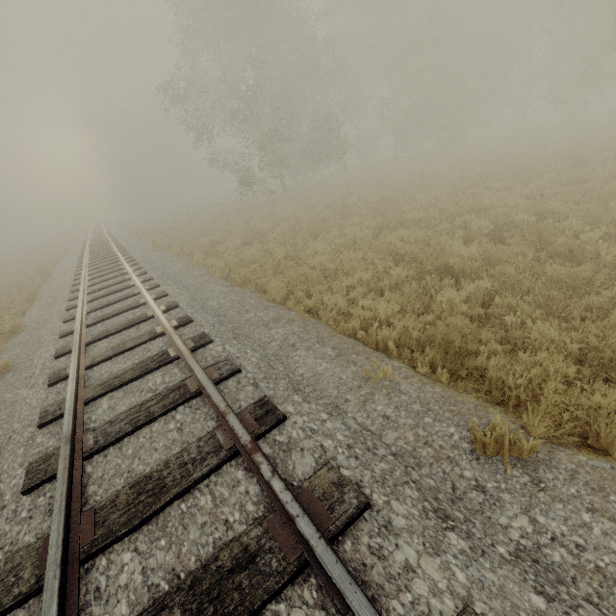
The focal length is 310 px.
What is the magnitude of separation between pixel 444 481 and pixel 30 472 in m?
4.23

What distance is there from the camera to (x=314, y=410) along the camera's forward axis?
131 inches

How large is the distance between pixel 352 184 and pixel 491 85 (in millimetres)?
17334

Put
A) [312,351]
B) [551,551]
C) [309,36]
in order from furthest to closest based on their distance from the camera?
[309,36] > [312,351] > [551,551]

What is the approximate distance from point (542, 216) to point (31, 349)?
13.2 meters

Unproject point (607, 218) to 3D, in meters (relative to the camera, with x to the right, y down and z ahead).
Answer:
(6.56, -1.97, 6.74)

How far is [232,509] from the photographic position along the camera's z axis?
99.3 inches

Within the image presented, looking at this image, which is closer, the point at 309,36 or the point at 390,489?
the point at 390,489

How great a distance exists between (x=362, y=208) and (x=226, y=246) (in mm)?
6527

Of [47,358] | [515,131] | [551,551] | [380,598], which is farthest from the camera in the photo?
[515,131]

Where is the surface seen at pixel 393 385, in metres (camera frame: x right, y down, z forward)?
(0.99, 0.90, 3.58)

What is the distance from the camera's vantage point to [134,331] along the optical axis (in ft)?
21.0

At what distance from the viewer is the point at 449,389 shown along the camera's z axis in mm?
3639

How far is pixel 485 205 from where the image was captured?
9547 millimetres

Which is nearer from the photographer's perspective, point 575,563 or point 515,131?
point 575,563

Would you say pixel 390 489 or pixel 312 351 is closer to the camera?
pixel 390 489

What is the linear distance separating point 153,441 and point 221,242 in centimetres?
1234

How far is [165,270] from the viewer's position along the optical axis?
11359 mm

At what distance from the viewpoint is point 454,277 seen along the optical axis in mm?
6457

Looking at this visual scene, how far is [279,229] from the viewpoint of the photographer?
13.2 meters

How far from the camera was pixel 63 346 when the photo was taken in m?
6.44

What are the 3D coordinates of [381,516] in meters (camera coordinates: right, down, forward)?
(0.53, 1.51, 2.23)

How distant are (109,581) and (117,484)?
90cm
